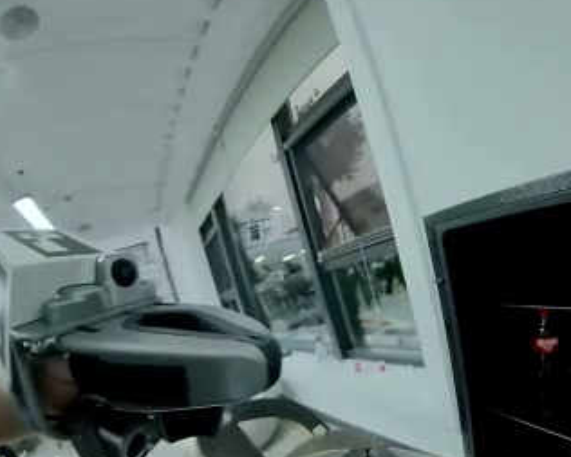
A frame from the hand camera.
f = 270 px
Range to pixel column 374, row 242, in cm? approximately 132 centimeters
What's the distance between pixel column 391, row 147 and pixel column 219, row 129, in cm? approximately 214 centimeters
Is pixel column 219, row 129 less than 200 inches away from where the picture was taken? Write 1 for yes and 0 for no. 1
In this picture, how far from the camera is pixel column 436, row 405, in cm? approximately 75 centimeters
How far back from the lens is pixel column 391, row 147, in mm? approximately 870 millimeters
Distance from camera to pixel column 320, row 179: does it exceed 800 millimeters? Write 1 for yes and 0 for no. 1
